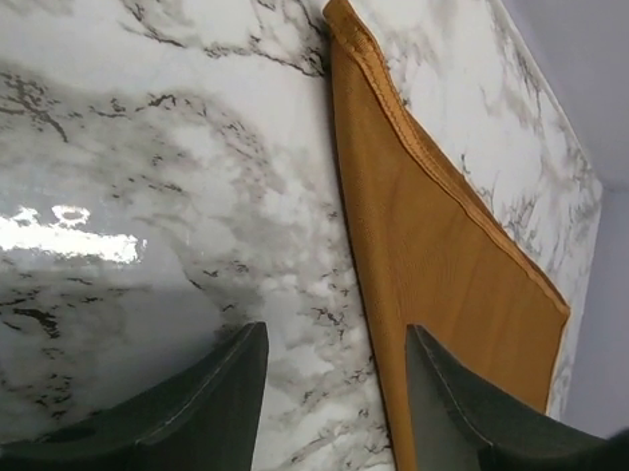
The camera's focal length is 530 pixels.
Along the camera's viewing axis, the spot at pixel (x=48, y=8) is 10cm out.
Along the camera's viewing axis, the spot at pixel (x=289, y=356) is 17cm out.
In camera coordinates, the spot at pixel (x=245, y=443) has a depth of 12cm.
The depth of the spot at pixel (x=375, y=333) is 20cm.
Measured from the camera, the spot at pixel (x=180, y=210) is 13cm away.
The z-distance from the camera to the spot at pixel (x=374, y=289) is 20cm.
